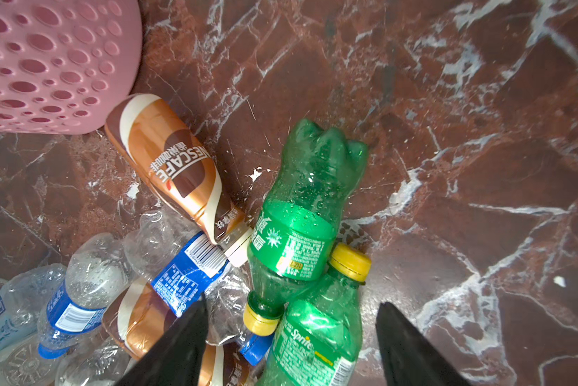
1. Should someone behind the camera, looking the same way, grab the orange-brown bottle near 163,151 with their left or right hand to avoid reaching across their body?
left
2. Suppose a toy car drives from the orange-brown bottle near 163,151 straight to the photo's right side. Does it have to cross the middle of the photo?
yes
